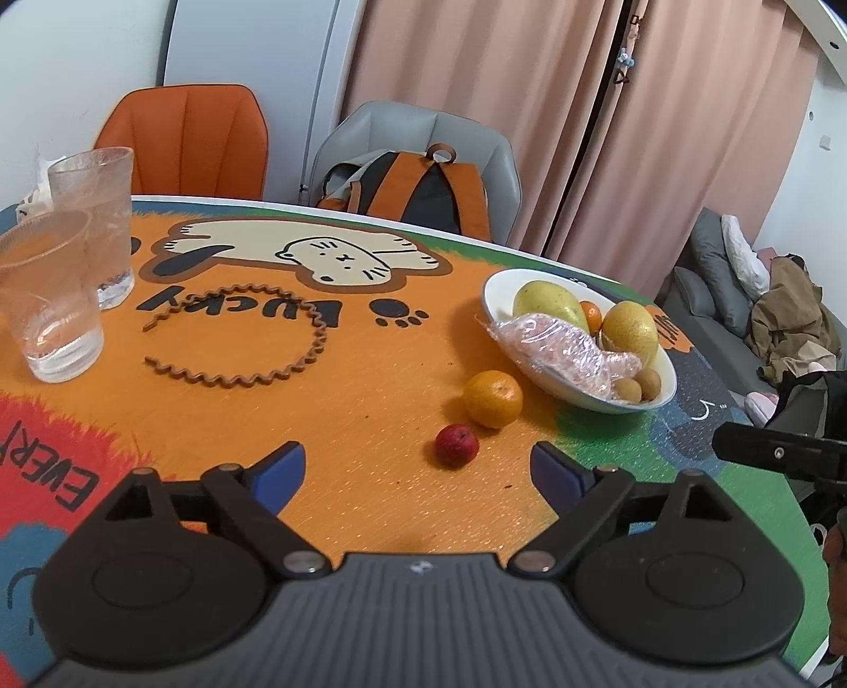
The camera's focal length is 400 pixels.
1. What distance is the small red fruit from the camera at? Tell me briefly.
Close to 225 mm.
2. Of the loose mandarin and the white bowl, which one is farther from the camera? Tell me briefly.
the white bowl
3. Not the length, the width: how wide is the small red fruit? Tell me briefly.
Somewhere near 28 mm.
